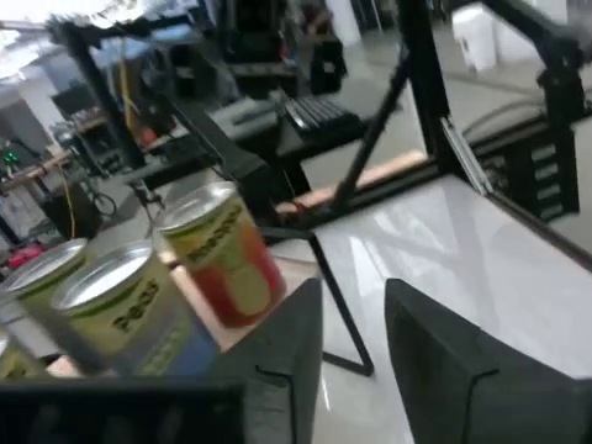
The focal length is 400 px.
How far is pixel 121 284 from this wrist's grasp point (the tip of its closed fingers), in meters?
0.177

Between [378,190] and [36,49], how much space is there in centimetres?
514.9

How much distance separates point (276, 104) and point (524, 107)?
70.3 centimetres

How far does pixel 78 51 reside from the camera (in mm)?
1031

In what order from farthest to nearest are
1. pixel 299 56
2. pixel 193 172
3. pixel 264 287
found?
pixel 193 172
pixel 299 56
pixel 264 287

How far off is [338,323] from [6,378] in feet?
1.164

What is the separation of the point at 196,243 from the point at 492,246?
15.65 inches

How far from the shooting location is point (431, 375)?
7.0 centimetres

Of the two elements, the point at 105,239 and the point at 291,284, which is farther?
the point at 105,239

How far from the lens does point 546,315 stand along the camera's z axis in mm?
388

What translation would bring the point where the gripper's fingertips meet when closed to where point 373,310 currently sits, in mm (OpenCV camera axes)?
(81, 91, 389)

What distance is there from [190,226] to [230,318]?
0.083 m

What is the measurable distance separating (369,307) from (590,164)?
6.883ft

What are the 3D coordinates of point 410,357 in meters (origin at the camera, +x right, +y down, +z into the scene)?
(0.024, 0.028, 0.081)

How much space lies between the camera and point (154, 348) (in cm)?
25.5

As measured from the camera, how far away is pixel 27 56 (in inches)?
177.16

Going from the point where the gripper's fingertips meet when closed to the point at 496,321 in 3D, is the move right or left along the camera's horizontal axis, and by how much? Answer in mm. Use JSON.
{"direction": "right", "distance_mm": 194}

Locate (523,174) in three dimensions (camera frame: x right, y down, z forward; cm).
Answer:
(42.8, -8.9, 72.6)

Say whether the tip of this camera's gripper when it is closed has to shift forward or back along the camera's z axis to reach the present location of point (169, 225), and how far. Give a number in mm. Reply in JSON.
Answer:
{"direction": "forward", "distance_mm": 184}

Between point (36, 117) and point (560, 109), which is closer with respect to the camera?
point (560, 109)

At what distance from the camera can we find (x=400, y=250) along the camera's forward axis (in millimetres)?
582

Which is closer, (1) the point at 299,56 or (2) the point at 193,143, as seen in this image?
(1) the point at 299,56

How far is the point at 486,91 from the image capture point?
3556 millimetres

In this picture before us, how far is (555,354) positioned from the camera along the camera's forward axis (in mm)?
348

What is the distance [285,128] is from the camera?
3.871 feet

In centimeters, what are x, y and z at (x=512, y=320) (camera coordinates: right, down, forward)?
(22.4, 10.2, 39.9)

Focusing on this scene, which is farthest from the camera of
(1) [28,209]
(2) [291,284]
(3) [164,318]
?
(1) [28,209]
